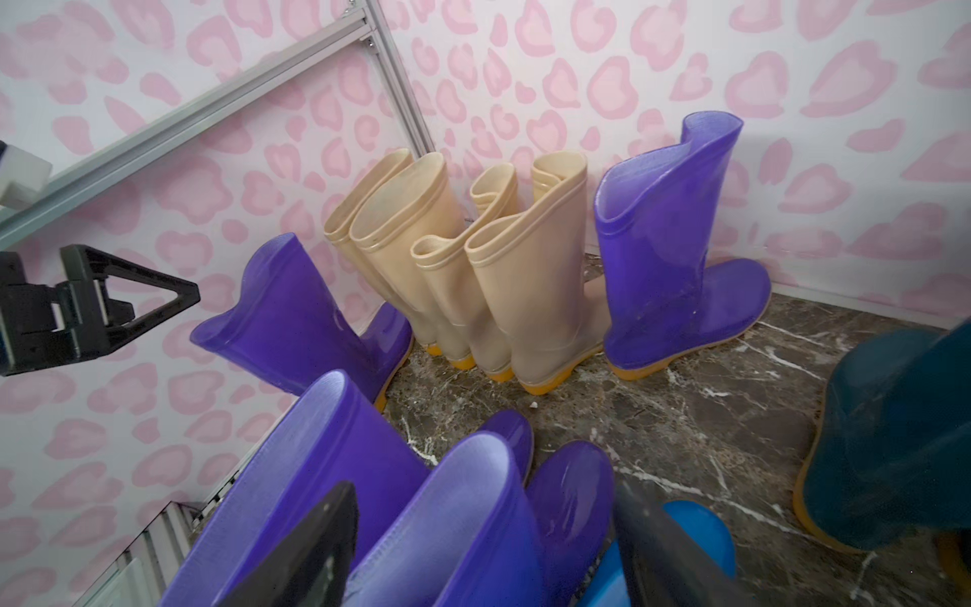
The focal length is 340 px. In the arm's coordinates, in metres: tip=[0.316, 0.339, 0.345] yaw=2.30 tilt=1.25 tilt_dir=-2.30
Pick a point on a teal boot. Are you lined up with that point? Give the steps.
Teal boot: pixel (881, 481)
Spot straight below the gripper: below the image
Offset right in the image ~ 0.226 m
Offset up in the image ~ 0.058 m
Image right, in the arm's axes = (cos(yaw), sin(yaw)) = (cos(2.30), sin(2.30)) = (-0.666, 0.746)
Image up, in the arm's axes = (-sin(yaw), cos(yaw)) = (-0.746, -0.666)
Move = offset right * image right + offset up * image up = 0.226 * (-0.666, 0.746) + 0.058 * (-0.746, -0.666) = (-0.194, 0.130) m
Goal = tip + move = (0.316, 0.339) + (-0.194, 0.130) = (0.122, 0.469) m
Length of the move = sqrt((-0.194)**2 + 0.130**2) = 0.234 m
Lined up (within 0.02 m)? 0.234 >= 0.02, so no
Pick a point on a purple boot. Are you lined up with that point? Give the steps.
Purple boot: pixel (682, 306)
Spot straight below the gripper: below the image
Offset right in the image ~ 0.159 m
Offset up in the image ~ 0.235 m
Image right, in the arm's axes = (cos(yaw), sin(yaw)) = (cos(2.30), sin(2.30)) = (-0.666, 0.746)
Image up, in the arm's axes = (-sin(yaw), cos(yaw)) = (-0.746, -0.666)
Move = offset right * image right + offset up * image up = 0.159 * (-0.666, 0.746) + 0.235 * (-0.746, -0.666) = (-0.281, -0.038) m
Goal = tip + move = (0.316, 0.339) + (-0.281, -0.038) = (0.035, 0.301) m
Length of the move = sqrt((-0.281)**2 + (-0.038)**2) = 0.284 m
Lined up (within 0.02 m)? 0.284 >= 0.02, so no
